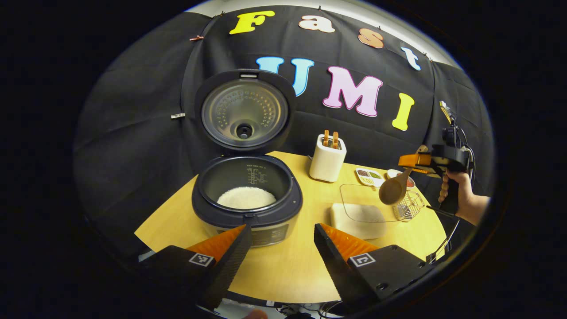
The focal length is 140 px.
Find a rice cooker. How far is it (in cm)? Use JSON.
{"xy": [248, 199], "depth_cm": 37.1}
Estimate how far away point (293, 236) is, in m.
0.326
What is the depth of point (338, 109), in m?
0.706
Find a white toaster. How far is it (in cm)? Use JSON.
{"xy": [328, 157], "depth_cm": 52.2}
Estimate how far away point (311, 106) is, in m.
0.716
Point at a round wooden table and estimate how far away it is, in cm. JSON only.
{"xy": [288, 266], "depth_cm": 23.8}
